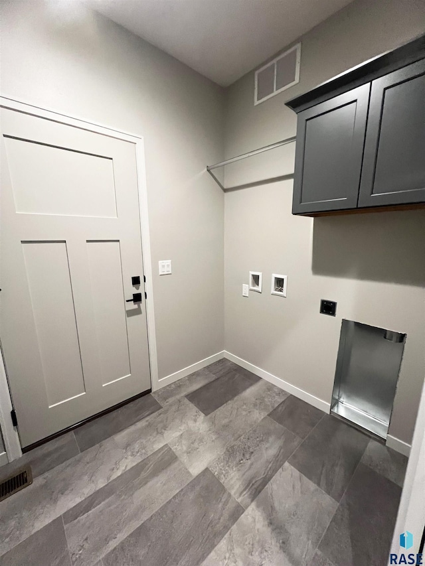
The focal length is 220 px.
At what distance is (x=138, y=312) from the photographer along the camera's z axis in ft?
6.38

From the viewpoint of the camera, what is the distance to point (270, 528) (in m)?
1.12

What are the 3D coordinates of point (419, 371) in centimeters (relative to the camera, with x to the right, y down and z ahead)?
(132, 56, 141)

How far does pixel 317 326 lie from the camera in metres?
1.86

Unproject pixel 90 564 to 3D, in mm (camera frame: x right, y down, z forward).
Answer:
(-547, 1264, 997)

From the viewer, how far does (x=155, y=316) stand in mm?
2057

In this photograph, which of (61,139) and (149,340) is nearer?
(61,139)

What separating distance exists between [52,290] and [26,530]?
4.18 feet

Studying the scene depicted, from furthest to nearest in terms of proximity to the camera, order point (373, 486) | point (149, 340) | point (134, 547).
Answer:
point (149, 340), point (373, 486), point (134, 547)

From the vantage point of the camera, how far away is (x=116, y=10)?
1.47 metres

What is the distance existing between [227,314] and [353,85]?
213 centimetres

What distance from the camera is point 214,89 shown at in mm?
2174

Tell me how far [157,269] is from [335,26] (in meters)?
2.14

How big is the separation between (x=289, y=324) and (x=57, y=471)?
1.99 m

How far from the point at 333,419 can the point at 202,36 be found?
315 cm

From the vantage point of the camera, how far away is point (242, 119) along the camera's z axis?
2.15 m

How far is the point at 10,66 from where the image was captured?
125cm

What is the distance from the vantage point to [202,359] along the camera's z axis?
254 cm

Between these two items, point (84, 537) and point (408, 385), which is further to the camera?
point (408, 385)

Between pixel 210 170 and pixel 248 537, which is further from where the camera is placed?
pixel 210 170

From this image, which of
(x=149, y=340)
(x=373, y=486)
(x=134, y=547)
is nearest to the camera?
(x=134, y=547)

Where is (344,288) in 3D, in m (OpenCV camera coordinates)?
(1.00, 0.04, 1.67)

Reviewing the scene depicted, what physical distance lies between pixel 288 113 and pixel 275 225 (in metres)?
0.88
